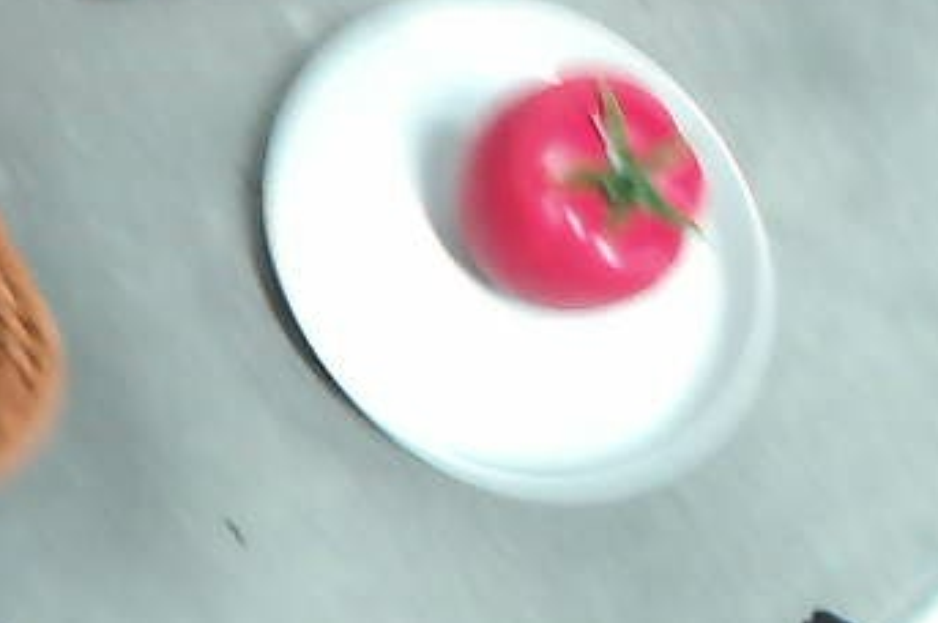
Edge to edge, the tomato at x=586, y=178 spans 8.0 centimetres.
Measured from the camera, the tomato at x=586, y=178 is 39.9 centimetres away.
The plate at x=531, y=403 lies at roughly 42.5 centimetres from the camera.
